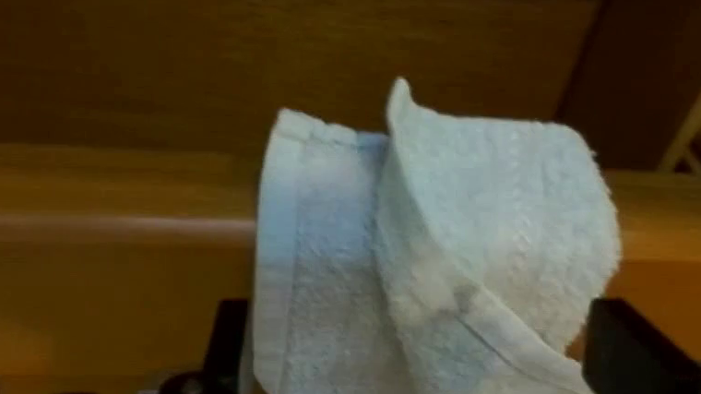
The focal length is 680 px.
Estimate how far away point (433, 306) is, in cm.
23.6
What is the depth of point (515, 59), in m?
0.457
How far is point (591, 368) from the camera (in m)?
0.160
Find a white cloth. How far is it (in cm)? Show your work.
Pixel: (441, 232)
Opposite edges: (256, 271), (603, 289)
Size in pixels = √((603 − 256)² + (289 − 271)²) = 347 px
True size ≈ 12.4 cm
Distance from the camera = focal length × true size ÷ size in pixels = 680 × 12.4 ÷ 347 = 24.3 cm
